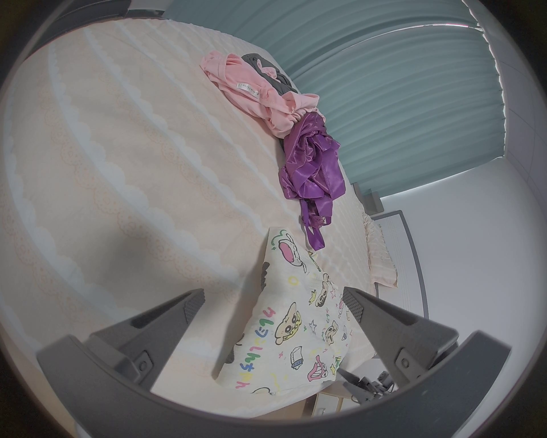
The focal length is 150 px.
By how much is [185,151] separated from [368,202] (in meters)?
2.060

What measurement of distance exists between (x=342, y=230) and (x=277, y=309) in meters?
0.508

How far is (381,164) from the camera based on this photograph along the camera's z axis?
1.358 metres

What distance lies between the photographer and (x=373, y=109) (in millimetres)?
973

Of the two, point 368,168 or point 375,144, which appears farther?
point 368,168

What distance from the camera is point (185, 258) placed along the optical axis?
11.5cm

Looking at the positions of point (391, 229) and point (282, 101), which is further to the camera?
point (391, 229)

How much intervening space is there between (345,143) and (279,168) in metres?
1.426

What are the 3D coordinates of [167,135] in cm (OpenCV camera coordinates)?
(-11.3, -9.0, 12.4)

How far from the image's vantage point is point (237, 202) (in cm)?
18.0

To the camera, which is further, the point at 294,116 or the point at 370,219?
the point at 370,219

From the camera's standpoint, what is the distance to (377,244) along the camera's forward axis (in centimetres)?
112.7

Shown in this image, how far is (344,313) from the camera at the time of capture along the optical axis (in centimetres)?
27.2

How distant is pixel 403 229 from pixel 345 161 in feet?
3.222

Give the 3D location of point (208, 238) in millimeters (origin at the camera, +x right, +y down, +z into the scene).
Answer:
(-63, 19, 137)

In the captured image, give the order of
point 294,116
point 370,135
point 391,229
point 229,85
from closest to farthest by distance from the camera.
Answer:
point 229,85, point 294,116, point 370,135, point 391,229

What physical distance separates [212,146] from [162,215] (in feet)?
0.357

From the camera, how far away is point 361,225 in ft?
3.616

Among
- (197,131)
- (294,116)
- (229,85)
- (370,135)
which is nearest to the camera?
(197,131)

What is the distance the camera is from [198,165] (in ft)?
0.484

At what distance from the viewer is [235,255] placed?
15.7 centimetres

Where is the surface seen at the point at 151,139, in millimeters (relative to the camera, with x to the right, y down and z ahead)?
(-121, -78, 109)

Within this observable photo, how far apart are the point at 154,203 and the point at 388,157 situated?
6.231 ft
